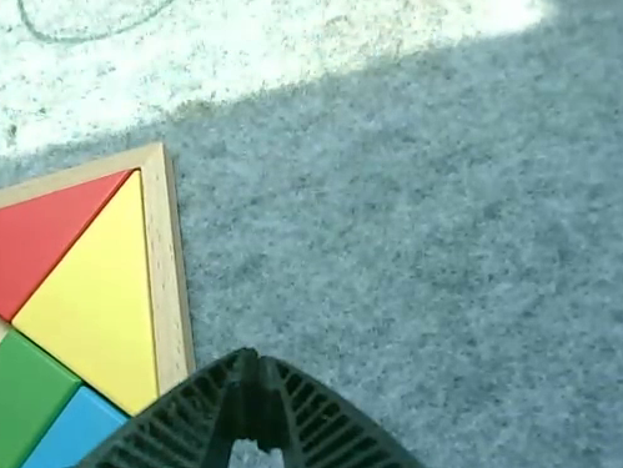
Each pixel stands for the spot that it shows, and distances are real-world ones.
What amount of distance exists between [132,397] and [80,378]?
20 millimetres

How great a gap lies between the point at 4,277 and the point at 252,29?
13.7 cm

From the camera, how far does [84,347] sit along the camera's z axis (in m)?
0.174

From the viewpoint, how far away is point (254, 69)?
0.745ft

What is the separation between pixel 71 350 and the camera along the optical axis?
0.174m

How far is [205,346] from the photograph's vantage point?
17.5cm

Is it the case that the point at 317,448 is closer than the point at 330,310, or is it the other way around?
the point at 317,448

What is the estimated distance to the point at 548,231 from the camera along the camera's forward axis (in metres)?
0.171

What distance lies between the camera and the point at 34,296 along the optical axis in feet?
0.610

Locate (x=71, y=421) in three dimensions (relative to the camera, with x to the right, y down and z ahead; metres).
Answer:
(-0.071, 0.055, 0.163)

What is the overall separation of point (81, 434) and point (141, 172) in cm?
9.2

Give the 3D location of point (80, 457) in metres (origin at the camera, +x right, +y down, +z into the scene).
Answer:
(-0.067, 0.065, 0.159)

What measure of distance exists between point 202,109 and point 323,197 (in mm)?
67

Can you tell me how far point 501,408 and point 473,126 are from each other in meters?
0.093

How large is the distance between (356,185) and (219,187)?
5.0cm

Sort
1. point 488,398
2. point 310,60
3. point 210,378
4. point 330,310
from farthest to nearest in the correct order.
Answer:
1. point 310,60
2. point 330,310
3. point 488,398
4. point 210,378

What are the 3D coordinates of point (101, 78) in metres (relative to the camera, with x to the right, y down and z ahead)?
(-0.090, -0.067, 0.242)

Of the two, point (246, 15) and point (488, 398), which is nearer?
point (488, 398)

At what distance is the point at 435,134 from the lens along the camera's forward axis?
195 mm

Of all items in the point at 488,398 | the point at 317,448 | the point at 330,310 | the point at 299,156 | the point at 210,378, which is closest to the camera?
the point at 317,448

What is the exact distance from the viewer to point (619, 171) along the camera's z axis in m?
0.175

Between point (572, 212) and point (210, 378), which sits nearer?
point (210, 378)

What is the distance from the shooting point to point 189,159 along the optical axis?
0.212 meters
